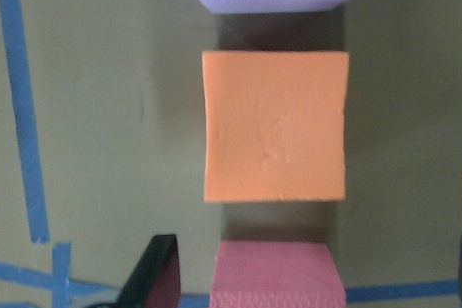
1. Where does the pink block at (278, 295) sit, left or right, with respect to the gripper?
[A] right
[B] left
[B]
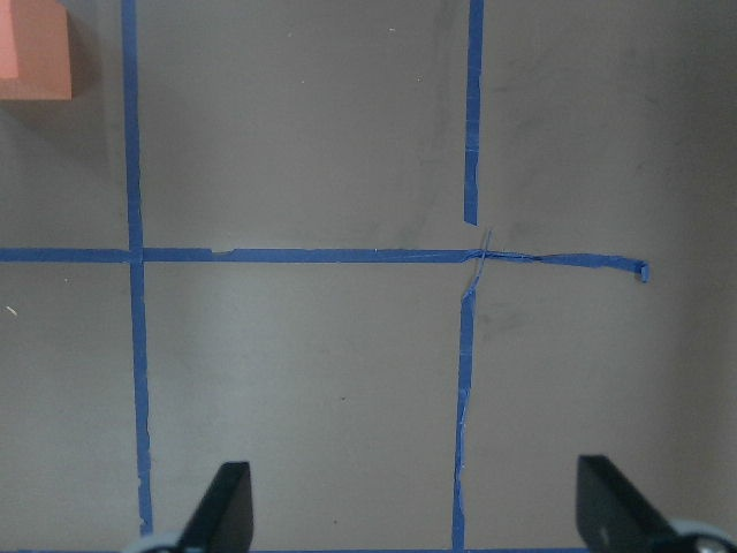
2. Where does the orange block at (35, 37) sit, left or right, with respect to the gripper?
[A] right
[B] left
[B]
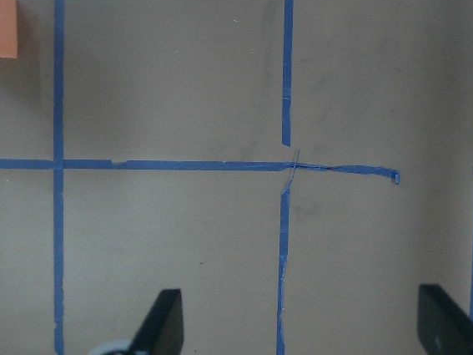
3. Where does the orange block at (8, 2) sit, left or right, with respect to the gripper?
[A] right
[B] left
[B]
